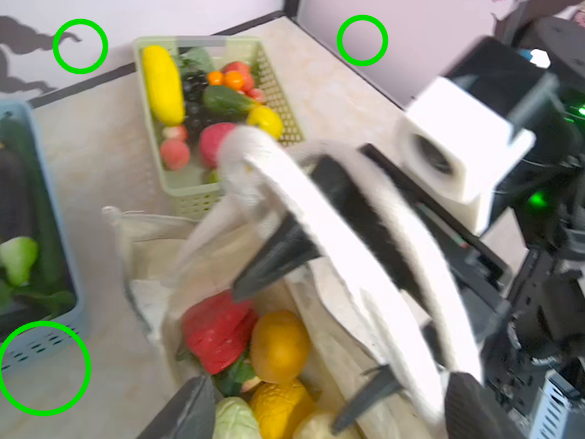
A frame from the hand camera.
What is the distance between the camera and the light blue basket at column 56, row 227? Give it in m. About 0.397m
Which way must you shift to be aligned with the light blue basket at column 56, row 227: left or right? Left
